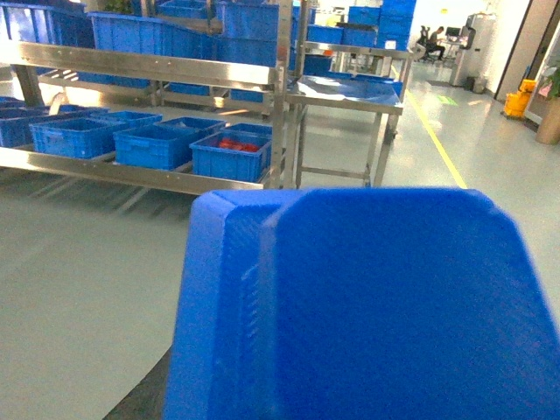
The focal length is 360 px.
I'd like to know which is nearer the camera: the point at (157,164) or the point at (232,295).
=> point at (232,295)
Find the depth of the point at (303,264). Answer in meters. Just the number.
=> 0.057
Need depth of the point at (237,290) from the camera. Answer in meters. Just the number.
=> 0.070
